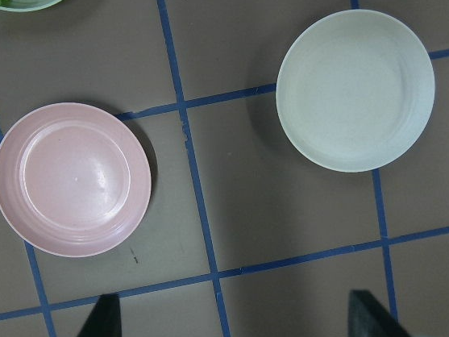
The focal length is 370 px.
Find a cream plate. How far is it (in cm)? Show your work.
Pixel: (355, 89)
Endpoints: (355, 9), (355, 172)
Size in the image = 172 - 9 = 163 px
True size: about 20.1 cm
Depth = focal length * true size / size in the image = 370 * 20.1 / 163 = 45.6 cm
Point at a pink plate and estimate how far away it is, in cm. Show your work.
Pixel: (72, 179)
Endpoints: (72, 103), (72, 257)
Size in the image = 257 - 103 = 154 px
True size: about 20.8 cm
Depth = focal length * true size / size in the image = 370 * 20.8 / 154 = 50.0 cm
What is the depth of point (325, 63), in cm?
48.3
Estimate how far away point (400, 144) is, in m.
0.48
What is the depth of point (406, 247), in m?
0.53
